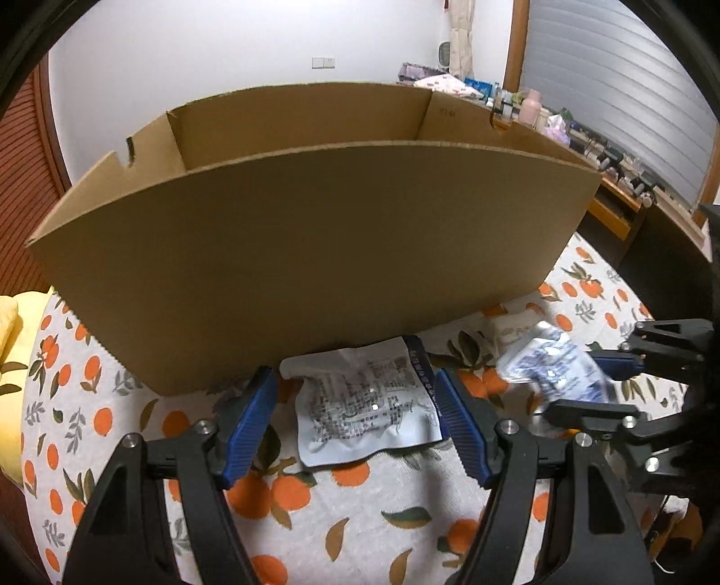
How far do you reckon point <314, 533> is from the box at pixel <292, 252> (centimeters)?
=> roughly 12.5 centimeters
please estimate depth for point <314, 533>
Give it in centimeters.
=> roughly 9.4 centimeters
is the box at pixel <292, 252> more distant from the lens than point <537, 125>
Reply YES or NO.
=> NO
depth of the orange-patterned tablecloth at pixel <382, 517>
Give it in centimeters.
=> roughly 10.1 centimeters
